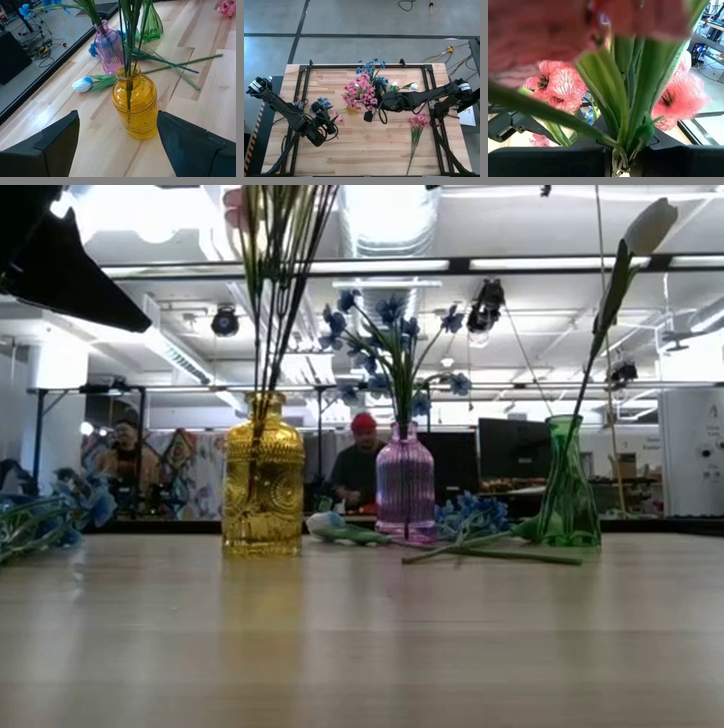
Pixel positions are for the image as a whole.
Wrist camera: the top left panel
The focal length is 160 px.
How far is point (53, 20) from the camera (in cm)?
382.1
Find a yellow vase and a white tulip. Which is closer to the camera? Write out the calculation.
Yellow vase: at (135, 106), depth ≈ 20.8 cm
White tulip: at (82, 84), depth ≈ 37.7 cm
Compare the depths: 20.8 < 37.7
Closer: yellow vase
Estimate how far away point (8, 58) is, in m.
2.422
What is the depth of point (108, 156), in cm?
26.6
